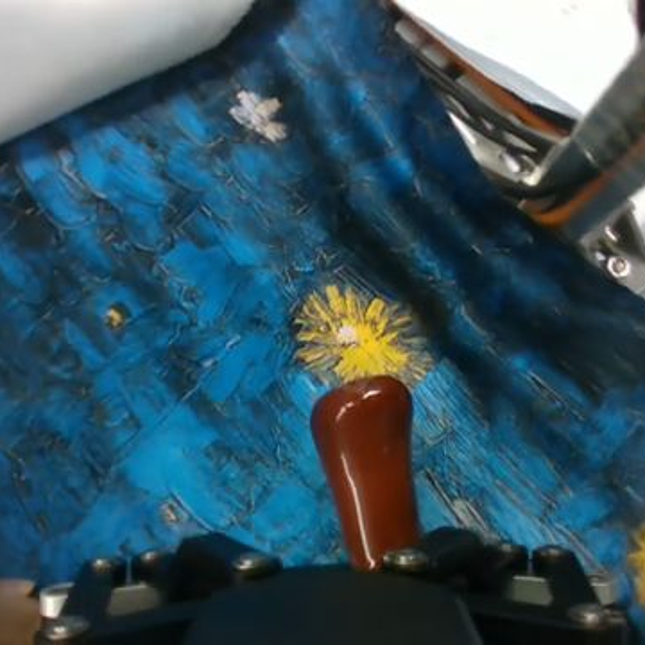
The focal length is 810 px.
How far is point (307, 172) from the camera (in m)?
0.37
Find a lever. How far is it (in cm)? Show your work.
Position in the image: (362, 414)
Edge pixels: (326, 476), (412, 470)
Size in pixels = sqrt((412 - 326)^2 + (476 - 470)^2) = 86 px
Physical size: about 3.3 cm
Distance = focal length * physical size / size in pixels = 810 * 3.3 / 86 = 31.1 cm
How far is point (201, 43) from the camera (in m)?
0.36
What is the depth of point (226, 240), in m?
0.36
